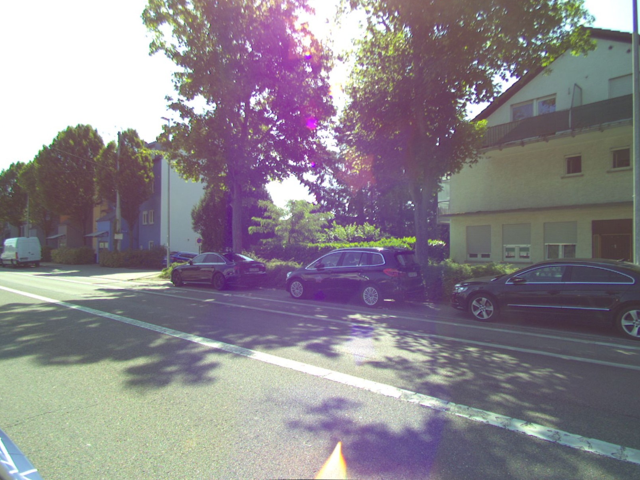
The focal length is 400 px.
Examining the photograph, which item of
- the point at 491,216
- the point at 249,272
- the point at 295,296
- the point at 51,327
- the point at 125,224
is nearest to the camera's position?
the point at 51,327

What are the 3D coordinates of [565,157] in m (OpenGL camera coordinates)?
(10.38, 3.40, -17.05)

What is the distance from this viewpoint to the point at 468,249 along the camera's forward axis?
2015 centimetres

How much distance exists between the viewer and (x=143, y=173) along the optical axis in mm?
31572

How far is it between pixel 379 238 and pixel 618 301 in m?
18.5

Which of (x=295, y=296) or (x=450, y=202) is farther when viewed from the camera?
(x=450, y=202)

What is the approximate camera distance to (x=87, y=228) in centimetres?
4411

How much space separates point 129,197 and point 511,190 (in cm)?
2687

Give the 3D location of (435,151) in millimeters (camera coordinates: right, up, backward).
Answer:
(3495, 2599, -12164)

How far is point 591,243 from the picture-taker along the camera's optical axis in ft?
53.2

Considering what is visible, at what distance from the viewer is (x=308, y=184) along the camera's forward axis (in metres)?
35.9

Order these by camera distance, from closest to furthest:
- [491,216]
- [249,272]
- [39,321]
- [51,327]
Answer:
[51,327] < [39,321] < [249,272] < [491,216]

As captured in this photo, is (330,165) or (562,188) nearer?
(562,188)

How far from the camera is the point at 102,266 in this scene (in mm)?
32897

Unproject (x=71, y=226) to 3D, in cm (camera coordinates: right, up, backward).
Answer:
(-2697, 142, -4285)

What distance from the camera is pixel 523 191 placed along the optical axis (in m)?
18.1

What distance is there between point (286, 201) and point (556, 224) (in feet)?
43.8

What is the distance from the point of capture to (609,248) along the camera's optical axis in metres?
15.7

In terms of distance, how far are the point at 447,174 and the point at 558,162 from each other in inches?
306

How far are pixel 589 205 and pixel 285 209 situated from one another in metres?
14.7

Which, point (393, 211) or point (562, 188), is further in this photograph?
point (393, 211)

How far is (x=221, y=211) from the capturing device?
25098 millimetres

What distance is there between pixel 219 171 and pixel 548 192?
15070 millimetres
